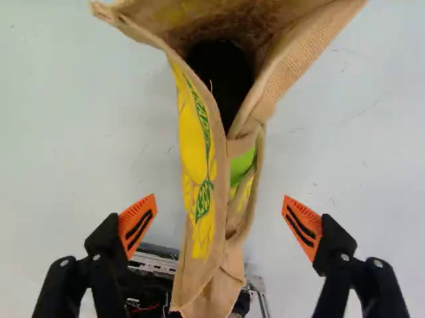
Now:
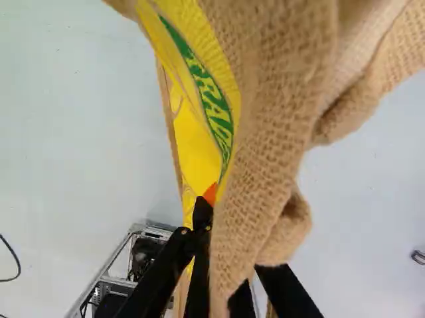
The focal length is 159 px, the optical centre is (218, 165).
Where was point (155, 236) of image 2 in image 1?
[134, 265]
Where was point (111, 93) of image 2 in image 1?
[61, 54]
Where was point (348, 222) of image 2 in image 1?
[394, 239]
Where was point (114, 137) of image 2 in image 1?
[69, 122]
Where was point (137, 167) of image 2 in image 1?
[106, 166]
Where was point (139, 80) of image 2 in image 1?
[100, 31]
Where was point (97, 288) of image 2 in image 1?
out of view
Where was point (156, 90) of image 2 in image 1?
[127, 46]
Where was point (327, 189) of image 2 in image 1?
[374, 196]
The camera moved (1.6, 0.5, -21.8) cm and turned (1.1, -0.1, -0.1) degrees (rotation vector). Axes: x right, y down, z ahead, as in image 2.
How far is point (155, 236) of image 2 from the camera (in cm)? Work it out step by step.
Match in image 1: (134, 265)
Lens distortion: small
With the camera's turn undone = (134, 265) rotated by (-1.1, 0.1, 0.1) degrees = (133, 269)
Parallax in y = 269 − 236 = 33 px
Pixels from centre = 269 − 165 = 104 px
Depth = (focal length × move down − pixels from centre × move ahead) / parallax = (159 × 0.5 − 104 × (-21.8)) / 33 = (79.5 − (-2267.2)) / 33 = 2346.7 / 33 = 71.1 cm
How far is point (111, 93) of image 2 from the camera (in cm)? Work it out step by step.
Match in image 1: (61, 54)
Lens distortion: too large to triangulate
Depth by eye ≈ 60.7 cm
